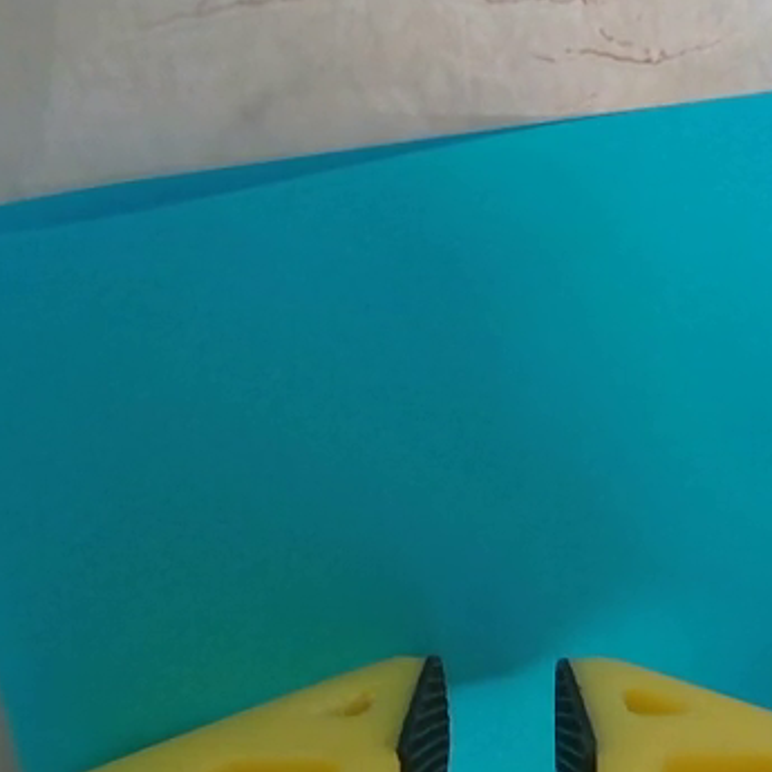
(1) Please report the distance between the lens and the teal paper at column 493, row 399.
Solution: about 0.084 m
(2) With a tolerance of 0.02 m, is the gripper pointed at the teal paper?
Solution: no
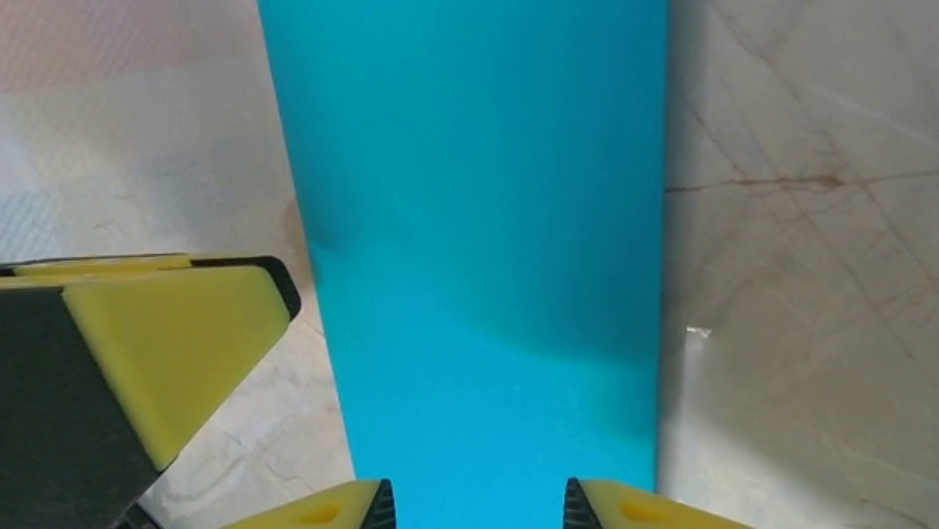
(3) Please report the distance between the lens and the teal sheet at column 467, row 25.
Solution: about 0.101 m
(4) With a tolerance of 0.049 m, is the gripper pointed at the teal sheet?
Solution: no
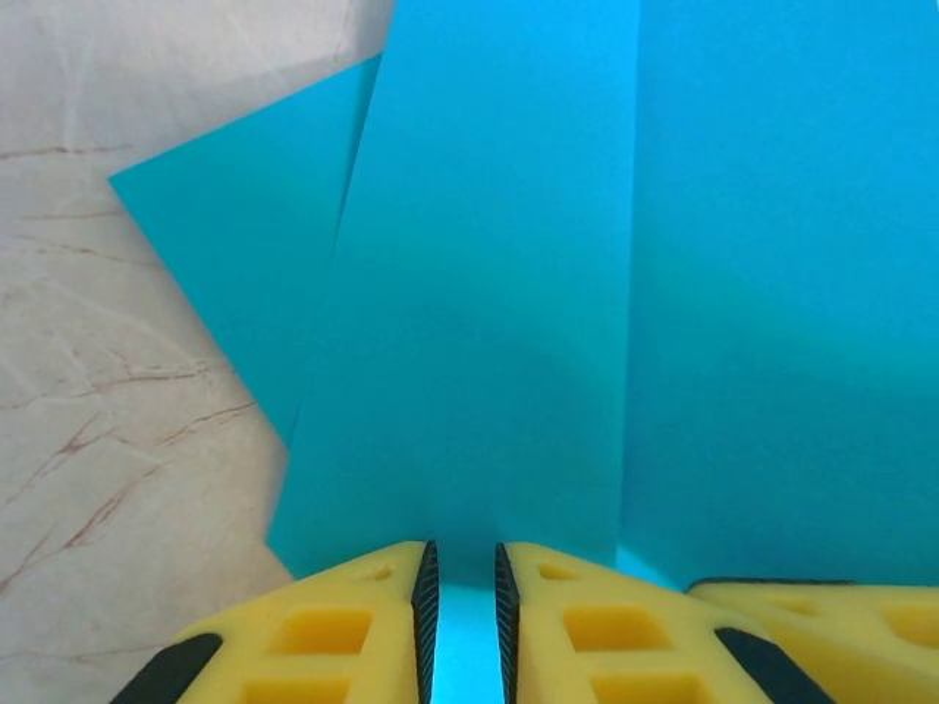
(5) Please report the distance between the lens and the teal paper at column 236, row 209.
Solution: about 0.068 m
